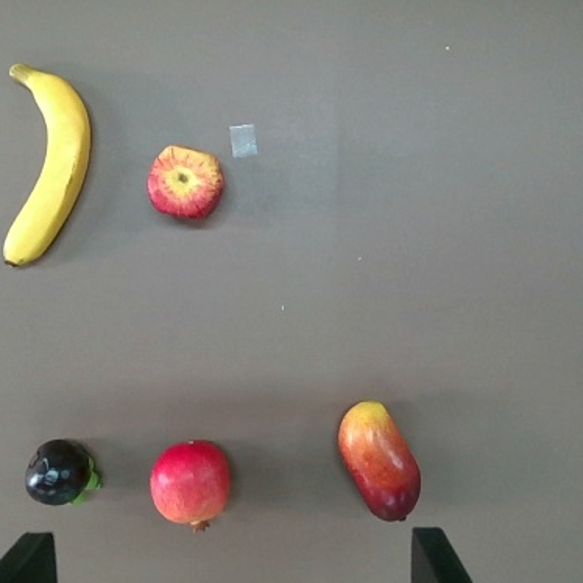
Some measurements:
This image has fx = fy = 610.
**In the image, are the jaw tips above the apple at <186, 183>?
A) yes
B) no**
B)

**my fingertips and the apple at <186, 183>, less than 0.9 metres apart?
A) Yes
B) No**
A)

